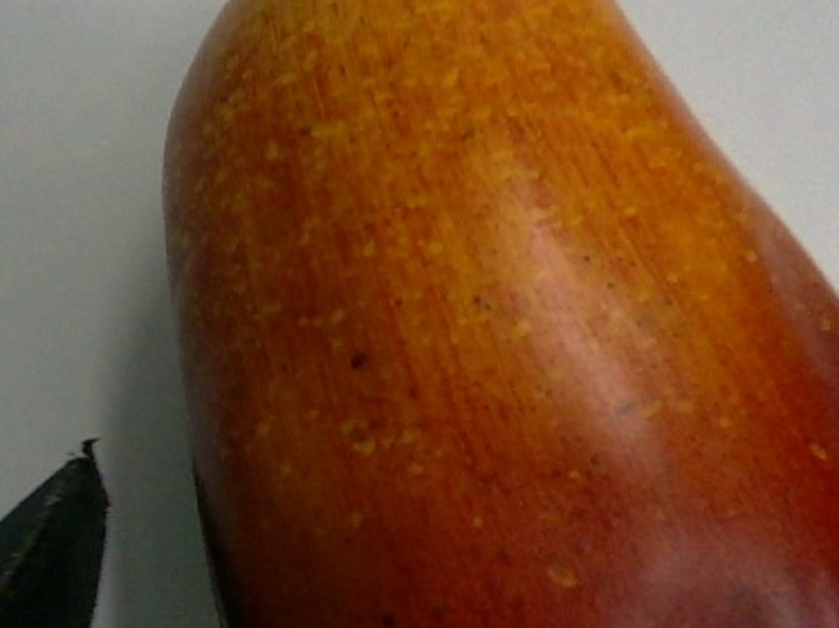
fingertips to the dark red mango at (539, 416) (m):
0.041
